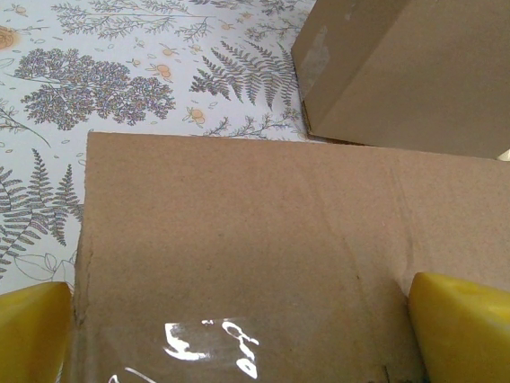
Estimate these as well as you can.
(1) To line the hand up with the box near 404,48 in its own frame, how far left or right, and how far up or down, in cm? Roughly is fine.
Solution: Right 13 centimetres, up 4 centimetres.
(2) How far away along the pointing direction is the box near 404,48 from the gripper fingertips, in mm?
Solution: About 201 millimetres.
